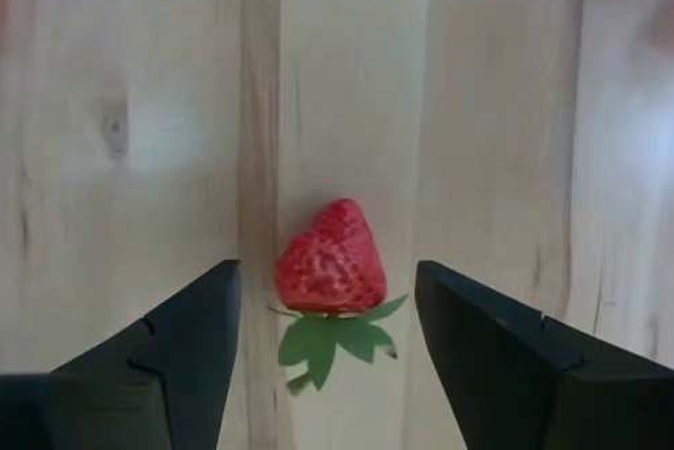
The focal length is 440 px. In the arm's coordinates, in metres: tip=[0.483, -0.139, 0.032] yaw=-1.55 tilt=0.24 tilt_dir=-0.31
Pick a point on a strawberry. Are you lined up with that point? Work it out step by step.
Strawberry: at (332, 260)
Where the gripper would land: (335, 268)
Error right in the image: about -0.001 m
Error up in the image: about 0.002 m
Image right, in the arm's axes = (cos(yaw), sin(yaw)) = (cos(-1.55), sin(-1.55)) = (0.021, -1.000)
Image up, in the arm's axes = (-sin(yaw), cos(yaw)) = (1.000, 0.021)
Move = error right * image right + error up * image up = -0.001 * (0.021, -1.000) + 0.002 * (1.000, 0.021) = (0.002, 0.001) m
Target = tip + move = (0.483, -0.139) + (0.002, 0.001) = (0.485, -0.138) m
Distance to move = sqrt(0.002^2 + 0.001^2) = 0.002 m
Lined up (within 0.02 m)? 0.002 < 0.02, so yes
